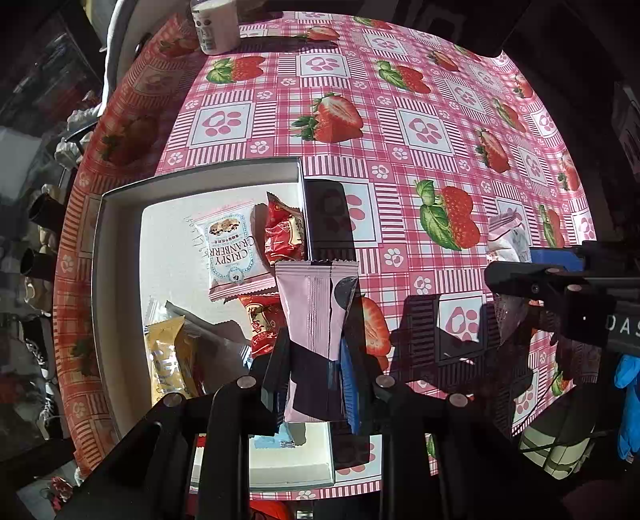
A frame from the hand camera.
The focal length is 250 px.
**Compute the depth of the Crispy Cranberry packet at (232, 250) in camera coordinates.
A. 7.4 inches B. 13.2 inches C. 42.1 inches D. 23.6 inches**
A. 7.4 inches

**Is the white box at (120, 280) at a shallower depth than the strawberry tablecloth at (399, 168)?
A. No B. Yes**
B. Yes

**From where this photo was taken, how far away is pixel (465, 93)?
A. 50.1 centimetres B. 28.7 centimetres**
B. 28.7 centimetres

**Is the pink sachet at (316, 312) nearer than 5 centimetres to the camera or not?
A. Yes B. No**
B. No

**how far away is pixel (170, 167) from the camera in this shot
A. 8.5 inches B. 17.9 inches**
A. 8.5 inches

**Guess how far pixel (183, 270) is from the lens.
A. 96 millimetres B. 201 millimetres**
B. 201 millimetres

